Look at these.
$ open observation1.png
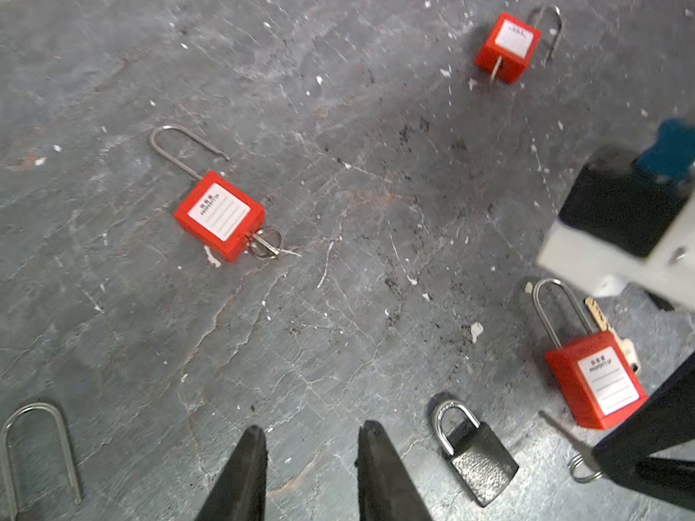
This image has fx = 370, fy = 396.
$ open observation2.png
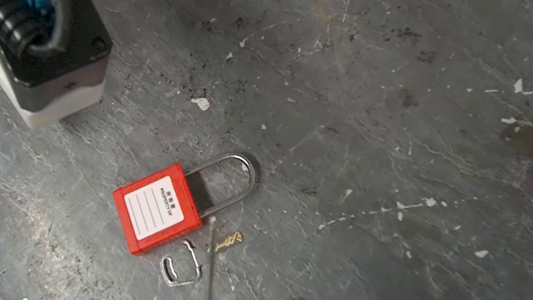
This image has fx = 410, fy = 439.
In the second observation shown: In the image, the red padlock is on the left.
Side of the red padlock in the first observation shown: left.
